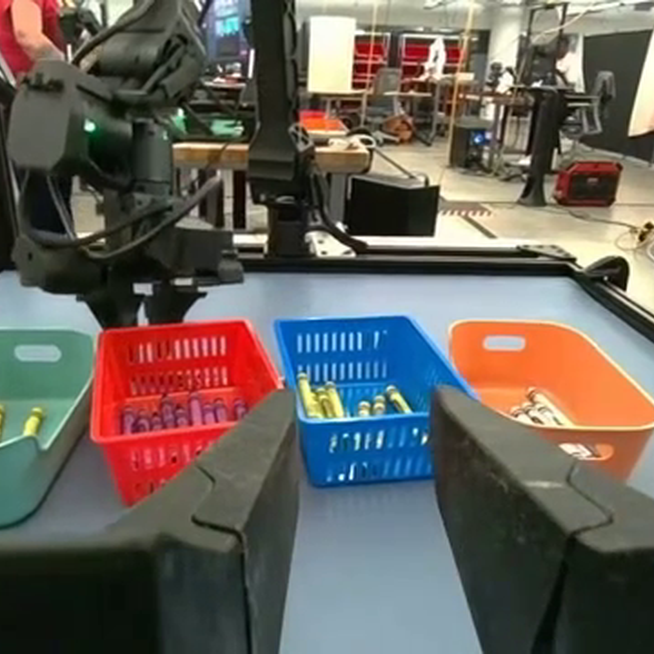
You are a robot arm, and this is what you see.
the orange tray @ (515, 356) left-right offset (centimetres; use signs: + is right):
+15.6
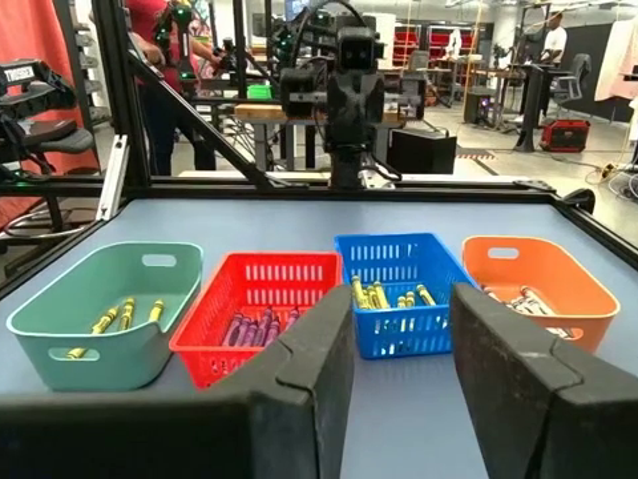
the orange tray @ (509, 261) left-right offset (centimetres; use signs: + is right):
+15.2
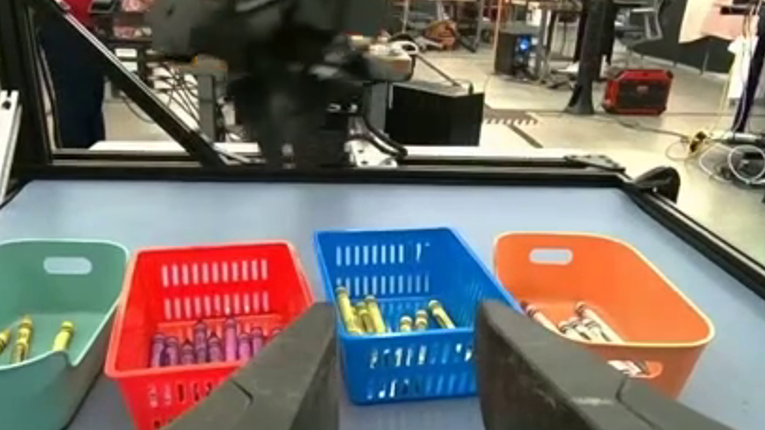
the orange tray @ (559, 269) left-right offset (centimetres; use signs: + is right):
+15.3
